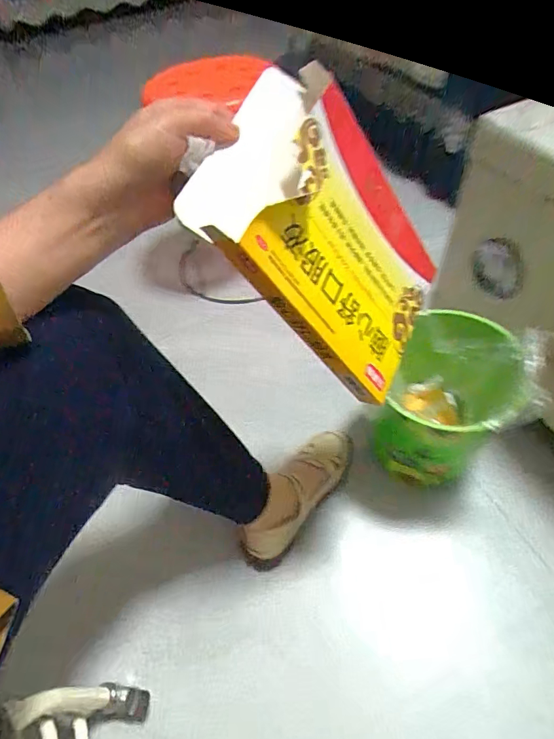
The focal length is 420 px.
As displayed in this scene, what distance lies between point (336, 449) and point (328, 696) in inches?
13.12

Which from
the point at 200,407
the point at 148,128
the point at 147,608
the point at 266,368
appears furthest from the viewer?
the point at 266,368

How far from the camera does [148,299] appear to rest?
101.3 cm

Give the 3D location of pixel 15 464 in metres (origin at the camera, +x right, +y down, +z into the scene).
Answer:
(-0.210, 0.077, 0.338)

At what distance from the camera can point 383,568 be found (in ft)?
2.097

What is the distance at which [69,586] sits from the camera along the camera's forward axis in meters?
0.641

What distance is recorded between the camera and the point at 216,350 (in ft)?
3.100

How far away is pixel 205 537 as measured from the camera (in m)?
0.651

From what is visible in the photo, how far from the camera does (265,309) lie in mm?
1008

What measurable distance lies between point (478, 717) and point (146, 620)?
0.455m

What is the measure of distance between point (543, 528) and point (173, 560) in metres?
0.581

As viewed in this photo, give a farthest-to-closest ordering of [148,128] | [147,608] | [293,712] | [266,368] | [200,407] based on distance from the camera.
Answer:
[266,368] > [147,608] > [293,712] > [200,407] > [148,128]

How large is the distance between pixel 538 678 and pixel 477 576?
0.129 m

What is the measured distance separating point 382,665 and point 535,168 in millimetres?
688

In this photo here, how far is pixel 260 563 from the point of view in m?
0.648

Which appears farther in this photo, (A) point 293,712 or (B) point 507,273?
(B) point 507,273

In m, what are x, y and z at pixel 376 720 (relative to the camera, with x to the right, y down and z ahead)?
(0.125, 0.442, 0.529)

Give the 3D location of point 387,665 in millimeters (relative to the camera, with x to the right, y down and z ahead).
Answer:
(149, 399, 568)

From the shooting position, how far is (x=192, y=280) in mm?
1181

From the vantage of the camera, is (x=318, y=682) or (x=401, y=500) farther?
(x=401, y=500)

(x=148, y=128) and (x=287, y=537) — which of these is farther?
(x=287, y=537)

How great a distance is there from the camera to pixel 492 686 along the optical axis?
0.541 m

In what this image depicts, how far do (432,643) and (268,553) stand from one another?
25.4 centimetres
